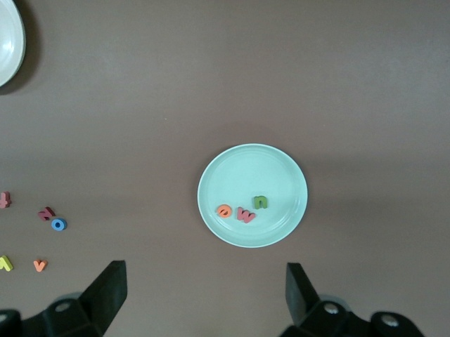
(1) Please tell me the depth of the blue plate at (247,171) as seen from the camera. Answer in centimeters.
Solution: Approximately 49.8 centimeters.
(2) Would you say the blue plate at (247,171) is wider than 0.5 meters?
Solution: No
